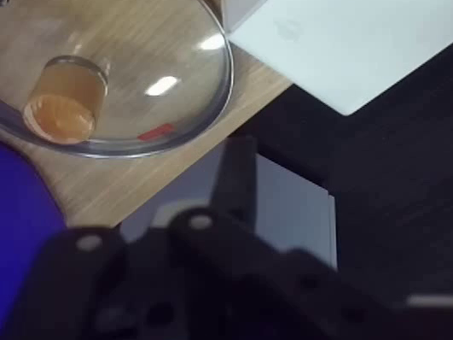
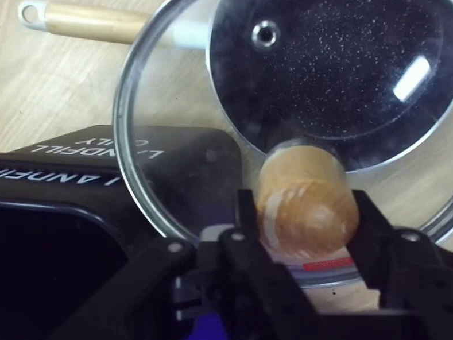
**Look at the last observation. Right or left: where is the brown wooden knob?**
right

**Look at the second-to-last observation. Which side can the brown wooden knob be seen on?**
left

